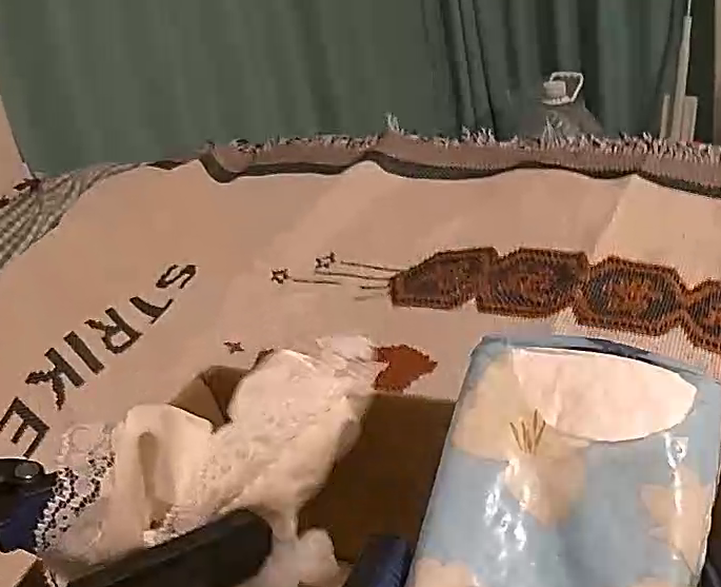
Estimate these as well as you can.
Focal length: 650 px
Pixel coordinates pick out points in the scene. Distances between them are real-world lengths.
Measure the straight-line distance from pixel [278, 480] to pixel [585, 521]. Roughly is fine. approx. 91 millimeters
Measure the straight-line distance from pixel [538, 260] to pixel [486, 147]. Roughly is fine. approx. 196 millimeters
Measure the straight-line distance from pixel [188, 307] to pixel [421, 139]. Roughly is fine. approx. 262 millimeters
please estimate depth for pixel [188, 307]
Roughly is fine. approx. 501 millimeters
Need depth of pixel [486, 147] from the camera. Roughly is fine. approx. 571 millimeters
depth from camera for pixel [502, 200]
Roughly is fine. approx. 488 millimeters
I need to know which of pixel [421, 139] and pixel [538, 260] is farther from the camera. pixel [421, 139]
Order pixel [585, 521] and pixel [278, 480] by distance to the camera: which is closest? pixel [585, 521]
